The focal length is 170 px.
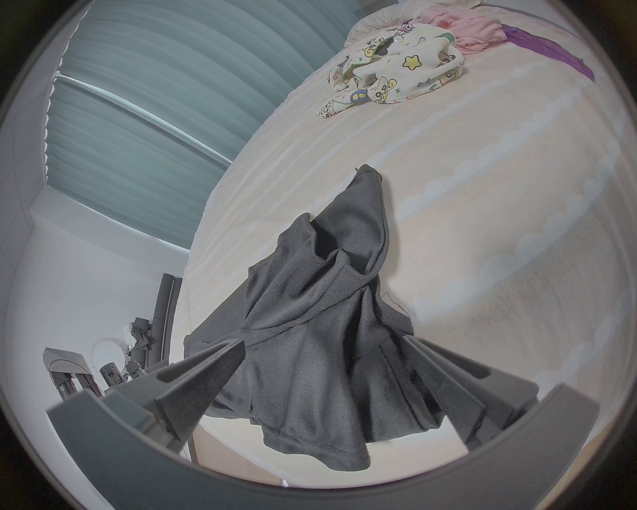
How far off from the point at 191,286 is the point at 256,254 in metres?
0.55

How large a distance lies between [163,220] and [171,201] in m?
0.35

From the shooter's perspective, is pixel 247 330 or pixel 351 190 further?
pixel 247 330

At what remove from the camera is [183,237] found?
6.470ft

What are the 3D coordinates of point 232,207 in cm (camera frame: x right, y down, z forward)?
(-28.4, -15.7, 52.3)

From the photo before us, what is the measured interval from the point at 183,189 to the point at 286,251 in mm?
1979

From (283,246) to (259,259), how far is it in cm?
8.0

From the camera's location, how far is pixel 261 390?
14.6 centimetres

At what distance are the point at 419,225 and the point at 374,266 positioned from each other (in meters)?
0.05

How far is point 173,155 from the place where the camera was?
114.4 centimetres

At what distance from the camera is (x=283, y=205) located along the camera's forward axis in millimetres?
273

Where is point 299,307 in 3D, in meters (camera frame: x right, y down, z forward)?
(-0.015, 0.044, 0.142)

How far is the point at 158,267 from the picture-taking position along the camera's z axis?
1.78 meters

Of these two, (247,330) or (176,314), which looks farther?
(176,314)

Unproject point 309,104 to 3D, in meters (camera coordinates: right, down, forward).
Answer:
(-0.025, -0.461, 0.424)

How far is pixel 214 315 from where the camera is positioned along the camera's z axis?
0.31 m

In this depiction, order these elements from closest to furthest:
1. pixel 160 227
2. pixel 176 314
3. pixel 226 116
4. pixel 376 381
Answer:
pixel 376 381, pixel 176 314, pixel 226 116, pixel 160 227

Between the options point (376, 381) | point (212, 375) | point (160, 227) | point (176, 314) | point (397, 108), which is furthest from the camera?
point (160, 227)

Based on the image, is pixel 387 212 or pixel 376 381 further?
pixel 387 212

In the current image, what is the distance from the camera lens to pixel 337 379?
98 millimetres

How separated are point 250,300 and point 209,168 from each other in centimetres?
173.6

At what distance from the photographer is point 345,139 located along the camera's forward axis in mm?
226

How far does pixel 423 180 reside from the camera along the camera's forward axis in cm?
12.9
